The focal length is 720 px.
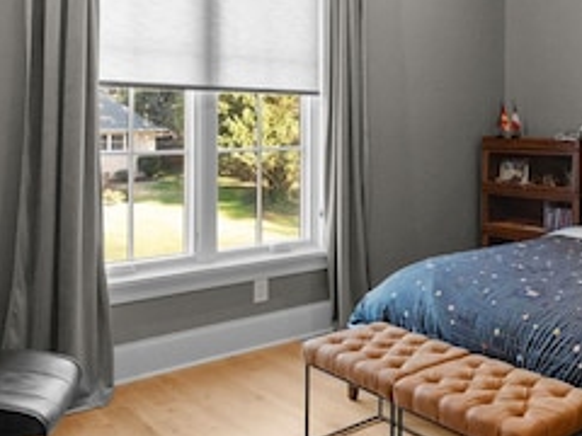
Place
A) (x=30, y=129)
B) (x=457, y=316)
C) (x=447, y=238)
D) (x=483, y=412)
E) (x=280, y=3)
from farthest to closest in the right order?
(x=447, y=238), (x=280, y=3), (x=30, y=129), (x=457, y=316), (x=483, y=412)

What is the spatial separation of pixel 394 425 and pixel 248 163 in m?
2.04

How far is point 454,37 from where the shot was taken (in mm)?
4677

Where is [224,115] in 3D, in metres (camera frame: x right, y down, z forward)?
(-0.33, -0.57, 4.01)

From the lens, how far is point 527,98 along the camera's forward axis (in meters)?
4.86

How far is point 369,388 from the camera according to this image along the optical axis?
8.17ft

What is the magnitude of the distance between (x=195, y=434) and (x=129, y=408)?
0.46 meters

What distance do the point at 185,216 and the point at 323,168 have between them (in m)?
0.80

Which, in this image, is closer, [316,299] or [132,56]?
[132,56]

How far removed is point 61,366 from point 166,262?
3.67 feet

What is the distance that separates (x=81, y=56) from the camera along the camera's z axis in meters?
3.27

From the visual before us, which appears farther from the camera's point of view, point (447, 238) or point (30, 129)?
point (447, 238)

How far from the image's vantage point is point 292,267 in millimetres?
4205

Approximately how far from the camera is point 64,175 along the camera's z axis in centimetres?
331

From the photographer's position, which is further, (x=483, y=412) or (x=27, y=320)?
(x=27, y=320)

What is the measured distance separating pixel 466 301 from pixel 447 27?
2521mm

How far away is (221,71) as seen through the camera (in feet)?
12.6

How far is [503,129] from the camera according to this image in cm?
484

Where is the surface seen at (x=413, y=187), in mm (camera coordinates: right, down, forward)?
(797, -199, 4584)

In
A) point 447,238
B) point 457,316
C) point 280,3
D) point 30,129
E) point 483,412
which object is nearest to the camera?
point 483,412

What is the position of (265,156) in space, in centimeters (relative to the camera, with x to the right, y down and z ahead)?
(-12, -36, 420)

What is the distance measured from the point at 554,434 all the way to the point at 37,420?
1.53 m

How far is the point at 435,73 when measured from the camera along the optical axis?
4606 mm
